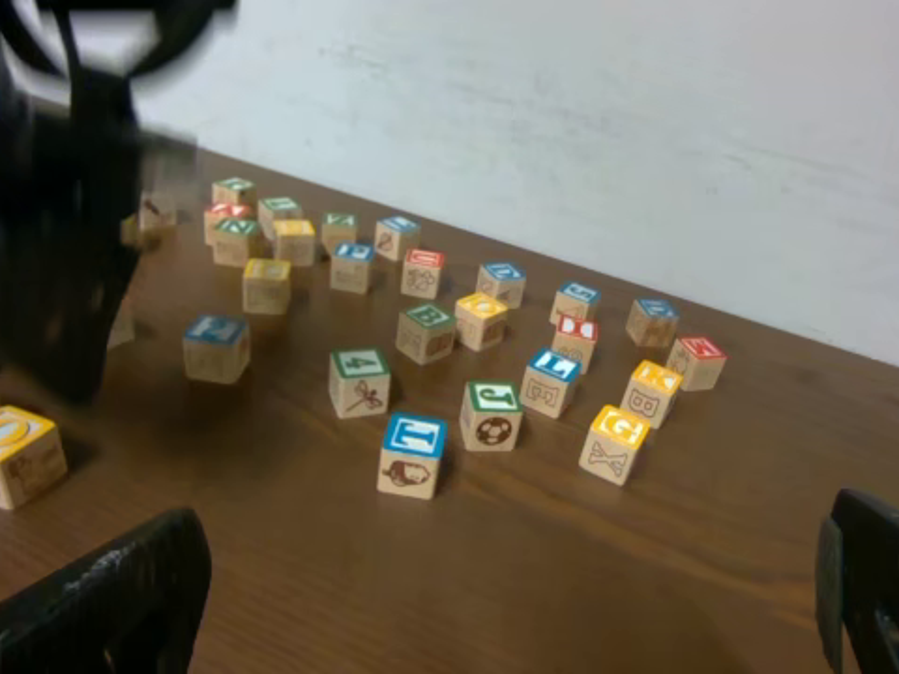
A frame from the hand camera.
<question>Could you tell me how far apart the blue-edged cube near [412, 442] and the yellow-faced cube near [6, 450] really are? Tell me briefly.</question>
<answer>Looks like 0.178 metres.</answer>
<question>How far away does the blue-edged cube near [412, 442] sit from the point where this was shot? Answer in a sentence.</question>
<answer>It's about 0.315 metres away.</answer>
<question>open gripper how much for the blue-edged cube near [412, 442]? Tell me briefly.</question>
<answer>Something like 0.029 metres.</answer>
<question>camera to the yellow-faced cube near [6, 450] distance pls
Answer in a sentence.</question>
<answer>Its depth is about 0.263 metres.</answer>
